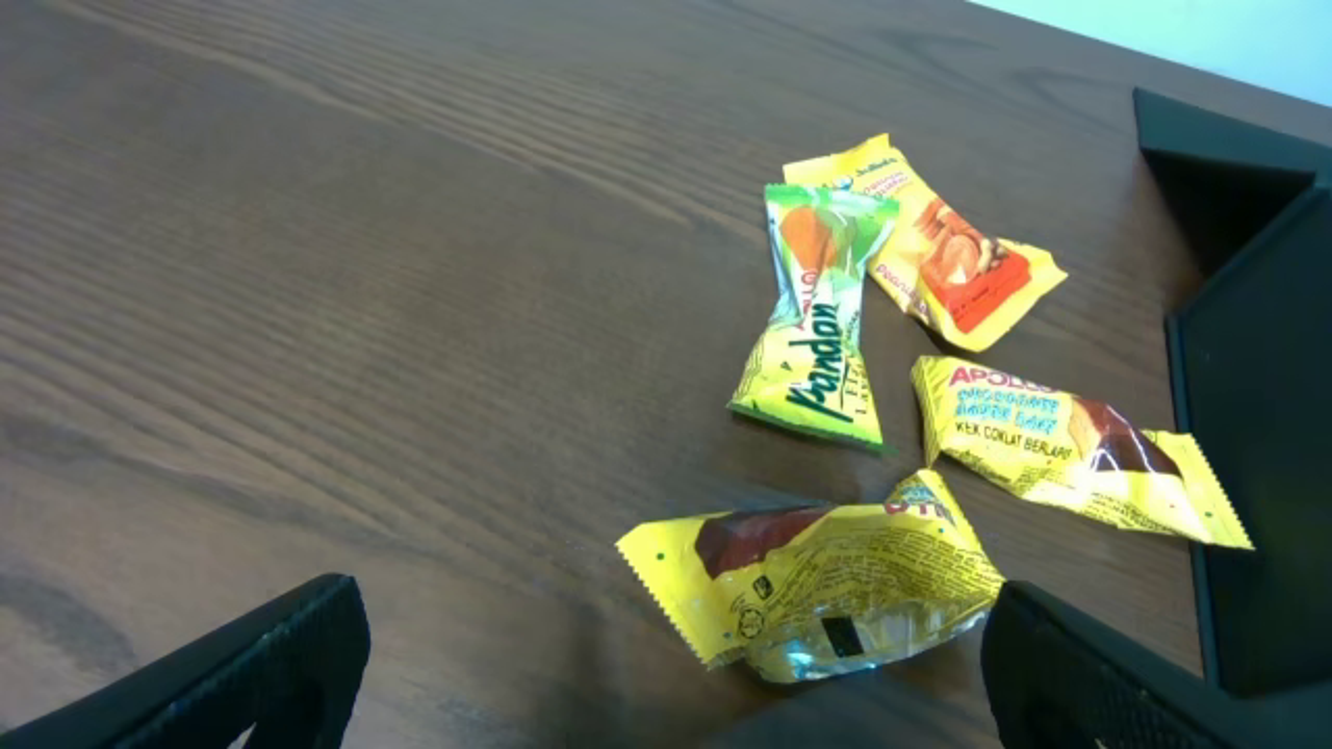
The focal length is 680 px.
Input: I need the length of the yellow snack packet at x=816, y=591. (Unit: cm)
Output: 9.0 centimeters
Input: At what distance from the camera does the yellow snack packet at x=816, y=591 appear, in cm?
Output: 18.1 centimeters
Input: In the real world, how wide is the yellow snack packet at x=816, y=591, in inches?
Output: 1.8 inches
